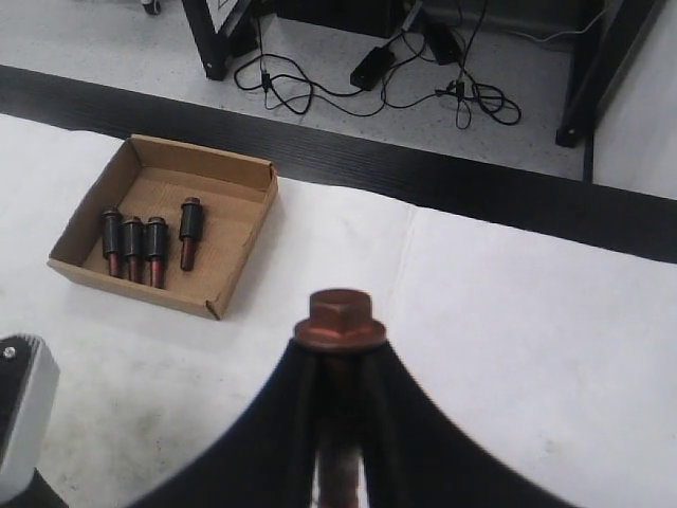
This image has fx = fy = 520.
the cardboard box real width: 16.7 cm
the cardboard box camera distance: 50.1 cm
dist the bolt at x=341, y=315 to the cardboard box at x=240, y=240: 40.5 cm
